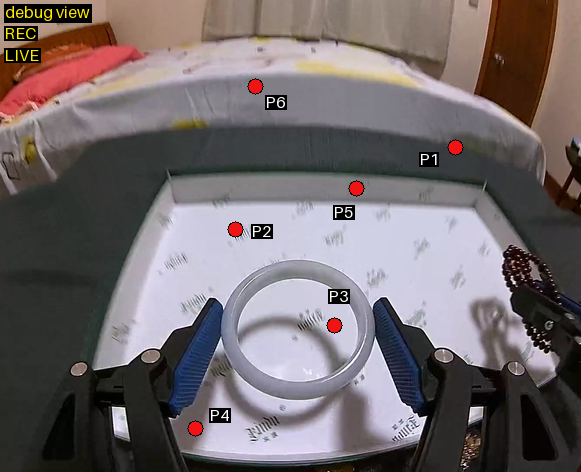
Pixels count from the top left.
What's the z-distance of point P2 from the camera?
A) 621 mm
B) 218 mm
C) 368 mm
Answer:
B)
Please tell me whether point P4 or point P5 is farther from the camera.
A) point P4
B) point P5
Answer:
B)
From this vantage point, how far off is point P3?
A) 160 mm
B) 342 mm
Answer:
A)
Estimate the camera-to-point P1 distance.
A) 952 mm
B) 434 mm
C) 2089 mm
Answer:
B)
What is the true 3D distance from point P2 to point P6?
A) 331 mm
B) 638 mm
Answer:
A)
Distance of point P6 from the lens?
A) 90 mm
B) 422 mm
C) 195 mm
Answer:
B)
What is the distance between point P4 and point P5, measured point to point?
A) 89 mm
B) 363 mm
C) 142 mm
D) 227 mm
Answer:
D)
